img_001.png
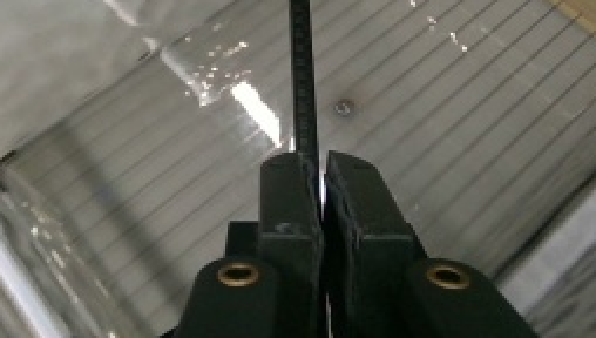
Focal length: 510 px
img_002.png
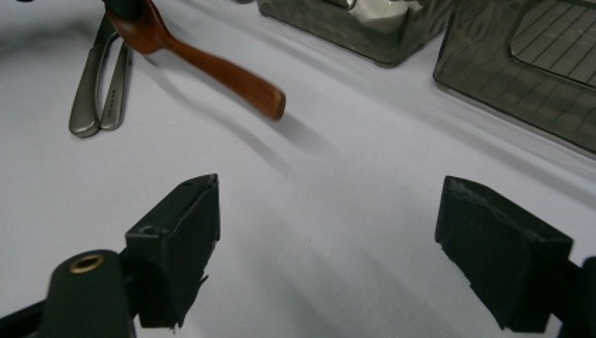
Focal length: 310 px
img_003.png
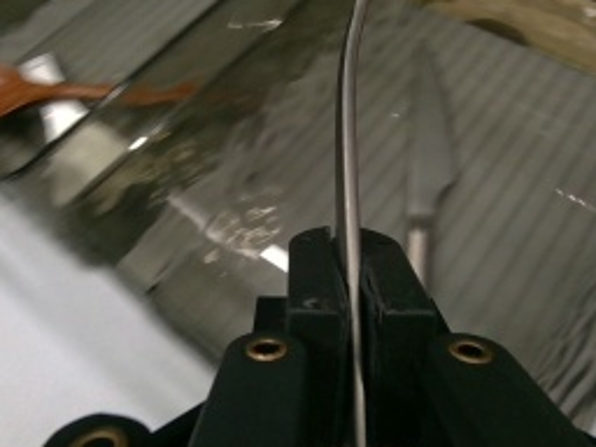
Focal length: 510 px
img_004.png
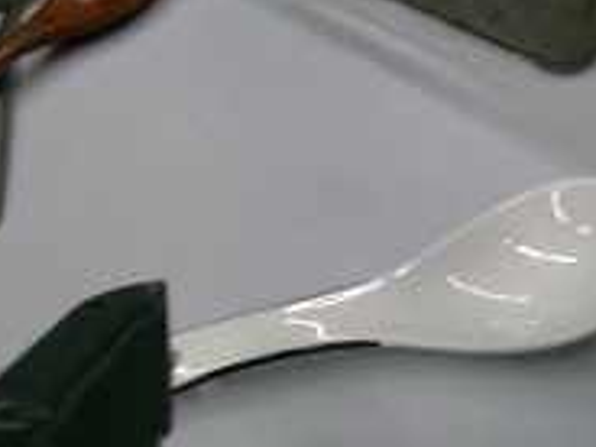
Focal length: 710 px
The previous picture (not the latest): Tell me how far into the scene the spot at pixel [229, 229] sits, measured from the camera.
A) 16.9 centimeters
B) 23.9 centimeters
B
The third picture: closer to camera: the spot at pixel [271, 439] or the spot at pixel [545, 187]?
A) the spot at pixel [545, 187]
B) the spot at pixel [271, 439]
B
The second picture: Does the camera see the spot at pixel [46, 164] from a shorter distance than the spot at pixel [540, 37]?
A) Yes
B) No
A
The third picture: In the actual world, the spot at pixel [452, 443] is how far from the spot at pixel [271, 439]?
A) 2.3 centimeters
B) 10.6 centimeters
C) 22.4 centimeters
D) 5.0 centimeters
A
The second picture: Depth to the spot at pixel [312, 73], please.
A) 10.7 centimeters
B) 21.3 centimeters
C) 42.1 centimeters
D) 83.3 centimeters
B
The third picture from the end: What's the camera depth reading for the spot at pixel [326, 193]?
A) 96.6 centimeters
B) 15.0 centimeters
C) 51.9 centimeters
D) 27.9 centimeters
B
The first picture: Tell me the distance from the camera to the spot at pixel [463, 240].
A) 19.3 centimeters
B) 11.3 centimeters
A
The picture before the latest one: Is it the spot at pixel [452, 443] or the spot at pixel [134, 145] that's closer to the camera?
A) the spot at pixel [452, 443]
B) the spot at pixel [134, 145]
A
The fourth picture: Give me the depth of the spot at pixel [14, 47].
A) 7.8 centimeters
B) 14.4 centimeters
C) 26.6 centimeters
C
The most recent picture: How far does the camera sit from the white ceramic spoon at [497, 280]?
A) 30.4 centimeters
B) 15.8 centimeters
B
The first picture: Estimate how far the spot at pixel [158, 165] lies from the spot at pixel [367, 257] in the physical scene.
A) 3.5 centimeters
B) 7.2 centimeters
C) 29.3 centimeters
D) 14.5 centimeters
D
